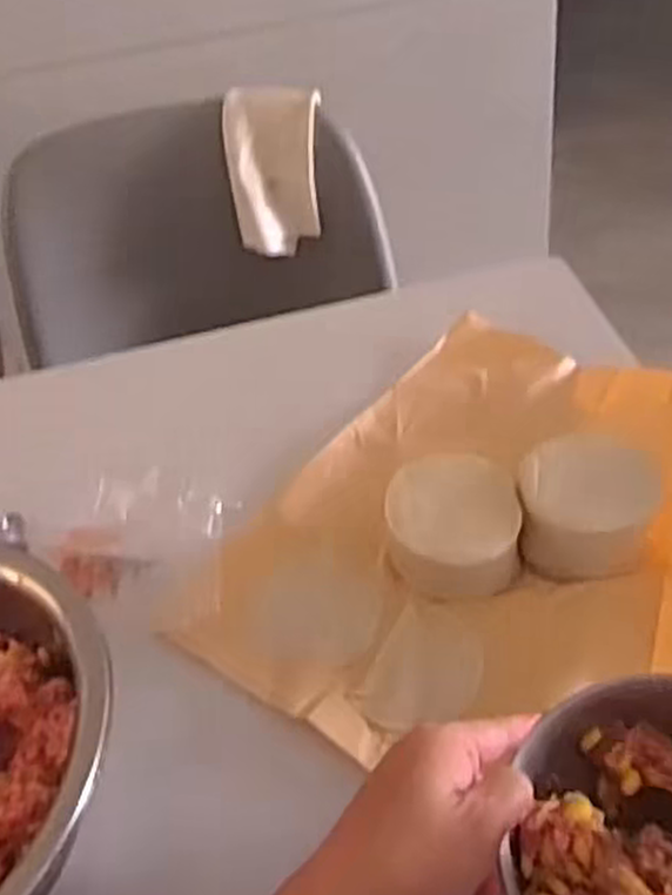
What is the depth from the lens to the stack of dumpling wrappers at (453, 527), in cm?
62.0
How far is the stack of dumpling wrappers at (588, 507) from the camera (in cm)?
60.5
